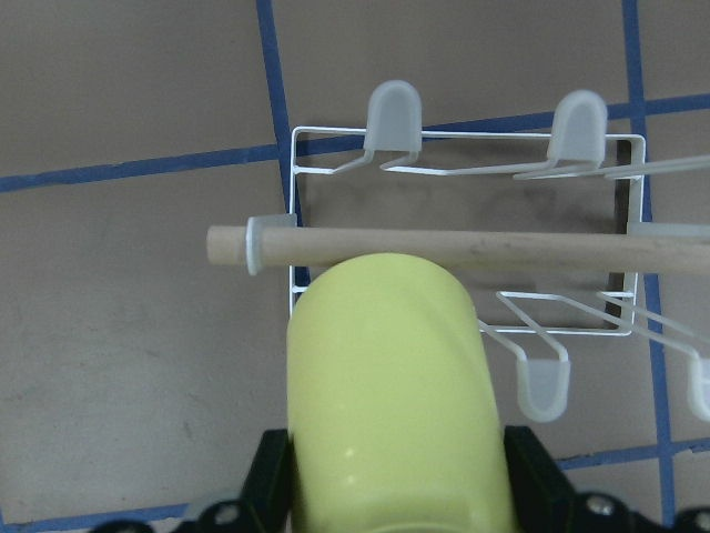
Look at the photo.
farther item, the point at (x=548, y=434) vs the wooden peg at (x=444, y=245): the point at (x=548, y=434)
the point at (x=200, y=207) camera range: 34 cm
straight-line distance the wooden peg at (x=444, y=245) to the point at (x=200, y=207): 22 cm
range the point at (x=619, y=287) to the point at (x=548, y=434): 12 cm
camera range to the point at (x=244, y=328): 35 cm
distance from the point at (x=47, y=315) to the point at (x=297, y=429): 27 cm
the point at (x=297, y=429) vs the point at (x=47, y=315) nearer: the point at (x=297, y=429)
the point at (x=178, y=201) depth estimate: 34 cm
